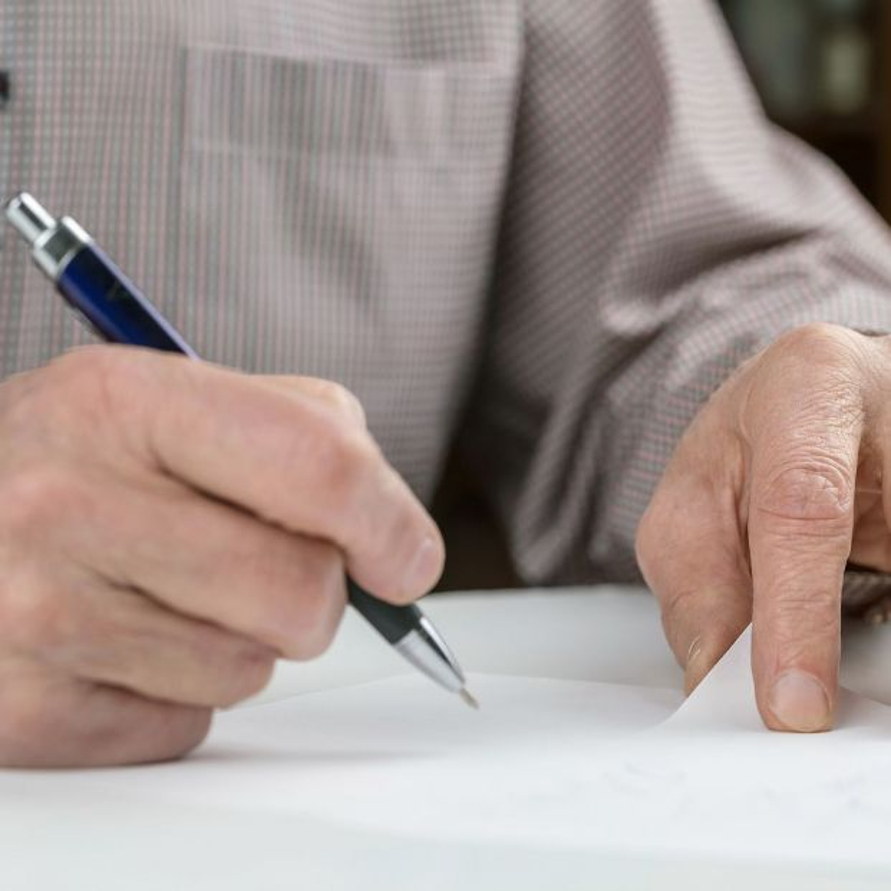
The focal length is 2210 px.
Prompt: Which object has the greater depth, the shirt pocket at pixel (340, 213) or the pen barrel at pixel (115, 304)?
Response: the shirt pocket

Prompt: Let's figure out how wide the shirt pocket at pixel (340, 213) is.
Response: roughly 4.7 inches

Prompt: Can I get the width of the pen barrel at pixel (115, 304)?
Response: roughly 0.5 inches

